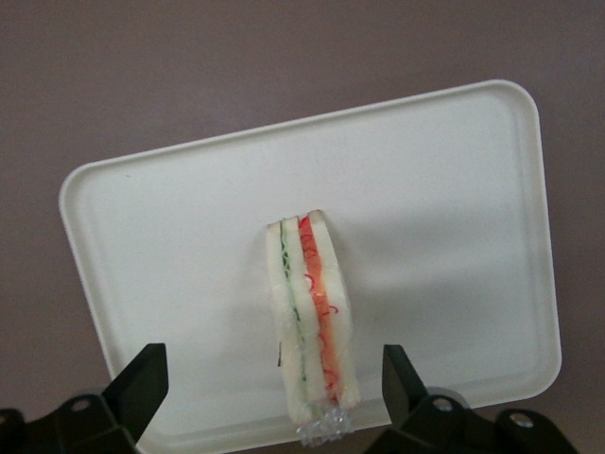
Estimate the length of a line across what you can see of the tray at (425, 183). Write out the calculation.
Physical span ≈ 38.5 cm
Edges: (95, 323), (549, 230)
Span in pixels = √((549 − 95)² + (323 − 230)²) = 463 px
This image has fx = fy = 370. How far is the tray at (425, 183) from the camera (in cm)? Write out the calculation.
Distance = focal length × physical span / span in pixels = 370 × 38.5 / 463 = 30.8 cm
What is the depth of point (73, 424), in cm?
9.7
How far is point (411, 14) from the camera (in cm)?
27.6
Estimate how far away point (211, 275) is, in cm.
30.5
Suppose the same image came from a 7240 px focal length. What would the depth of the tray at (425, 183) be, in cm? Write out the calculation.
Distance = focal length × physical span / span in pixels = 7240 × 38.5 / 463 = 602.0 cm
